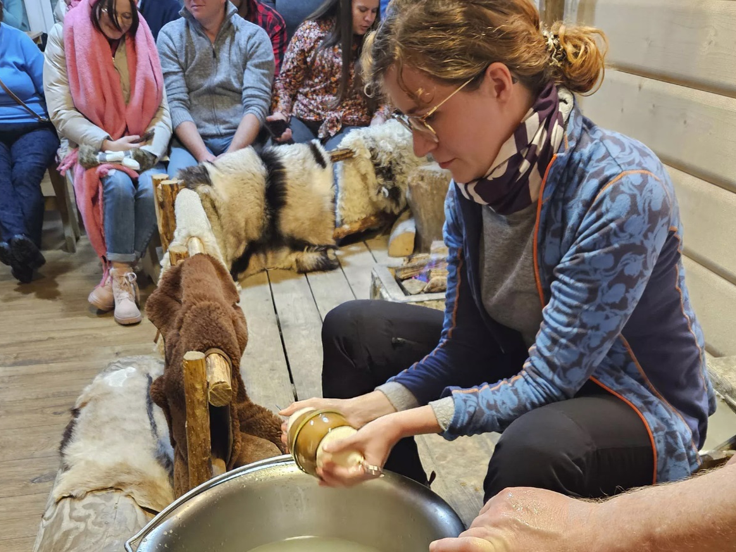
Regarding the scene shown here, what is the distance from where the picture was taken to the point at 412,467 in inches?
50.6

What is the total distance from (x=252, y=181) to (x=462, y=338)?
1759mm

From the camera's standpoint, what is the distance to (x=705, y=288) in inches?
73.6

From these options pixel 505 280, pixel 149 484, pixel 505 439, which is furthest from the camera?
pixel 149 484

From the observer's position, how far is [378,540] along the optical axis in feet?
3.62

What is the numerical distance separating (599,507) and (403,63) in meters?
0.69

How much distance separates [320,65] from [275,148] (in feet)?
2.18

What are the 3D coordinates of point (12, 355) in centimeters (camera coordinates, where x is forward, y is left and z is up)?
(267, 140, -31)

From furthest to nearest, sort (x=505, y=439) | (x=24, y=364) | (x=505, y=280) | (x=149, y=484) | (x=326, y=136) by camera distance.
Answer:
(x=326, y=136) > (x=24, y=364) > (x=149, y=484) > (x=505, y=280) > (x=505, y=439)

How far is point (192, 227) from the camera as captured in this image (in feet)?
6.43

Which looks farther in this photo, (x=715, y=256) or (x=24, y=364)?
(x=24, y=364)

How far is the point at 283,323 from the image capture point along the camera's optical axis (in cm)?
252

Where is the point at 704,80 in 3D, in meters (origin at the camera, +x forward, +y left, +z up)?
(1.78, -0.91, 0.53)

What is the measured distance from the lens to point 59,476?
164cm

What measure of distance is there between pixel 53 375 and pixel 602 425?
2.17 metres

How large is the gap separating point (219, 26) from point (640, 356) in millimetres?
2773

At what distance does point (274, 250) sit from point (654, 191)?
7.14 feet

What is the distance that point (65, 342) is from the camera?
2.75 meters

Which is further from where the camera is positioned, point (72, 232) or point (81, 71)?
point (72, 232)

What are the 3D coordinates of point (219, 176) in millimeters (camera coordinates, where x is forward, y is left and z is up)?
(2703, 596, 402)

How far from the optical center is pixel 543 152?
1014 mm

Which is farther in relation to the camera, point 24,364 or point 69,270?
point 69,270

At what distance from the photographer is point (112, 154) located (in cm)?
291
